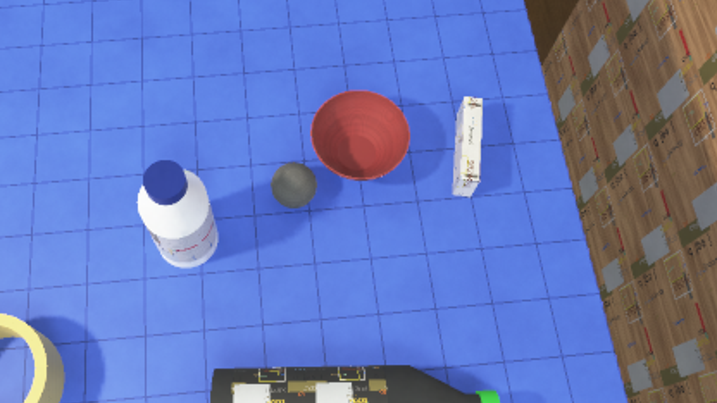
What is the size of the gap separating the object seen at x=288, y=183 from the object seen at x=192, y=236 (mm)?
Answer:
54 mm
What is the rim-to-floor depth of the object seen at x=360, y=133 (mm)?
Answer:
39 mm
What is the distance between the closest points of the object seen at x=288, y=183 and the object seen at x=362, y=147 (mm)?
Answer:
12 mm
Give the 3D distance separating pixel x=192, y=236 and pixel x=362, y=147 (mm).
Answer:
191 mm
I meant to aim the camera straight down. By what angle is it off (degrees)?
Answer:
22°
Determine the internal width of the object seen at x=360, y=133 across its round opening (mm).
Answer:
83 mm
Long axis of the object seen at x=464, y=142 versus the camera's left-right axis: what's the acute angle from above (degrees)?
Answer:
84°
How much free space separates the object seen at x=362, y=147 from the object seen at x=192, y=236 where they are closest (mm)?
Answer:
100 mm
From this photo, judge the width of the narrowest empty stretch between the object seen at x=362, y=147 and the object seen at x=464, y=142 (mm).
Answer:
46 mm
